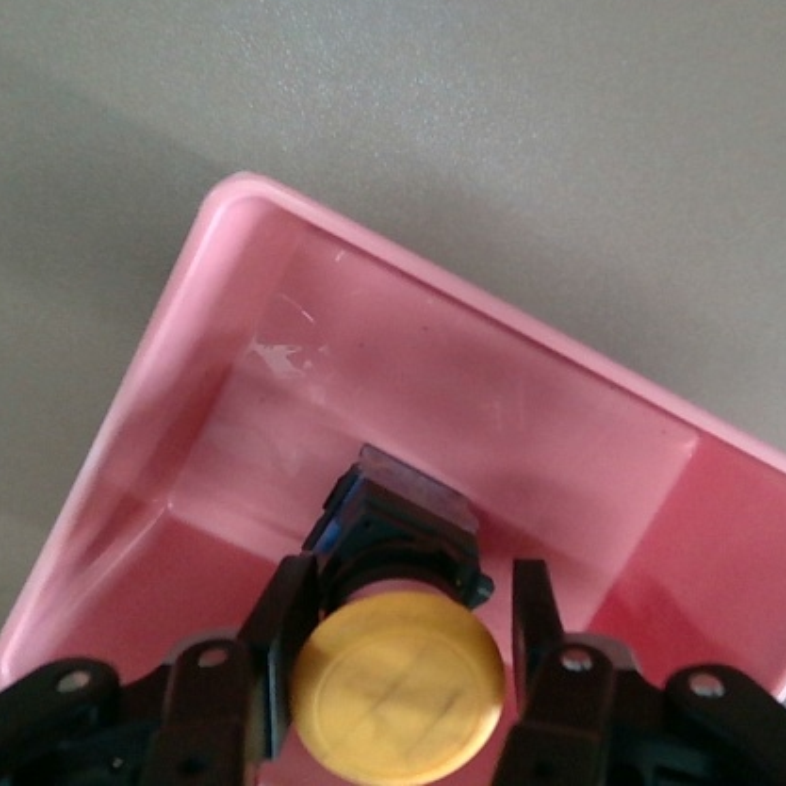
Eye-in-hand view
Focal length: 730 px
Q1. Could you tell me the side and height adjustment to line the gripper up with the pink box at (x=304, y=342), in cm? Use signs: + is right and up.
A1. (-3.2, 5.4)

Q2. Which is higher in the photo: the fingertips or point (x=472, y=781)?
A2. The fingertips.

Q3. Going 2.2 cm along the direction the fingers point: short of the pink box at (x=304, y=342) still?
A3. Yes.

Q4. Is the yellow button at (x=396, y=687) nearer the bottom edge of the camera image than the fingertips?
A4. Yes.

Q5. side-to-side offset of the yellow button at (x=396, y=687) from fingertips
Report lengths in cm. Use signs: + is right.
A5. -0.2

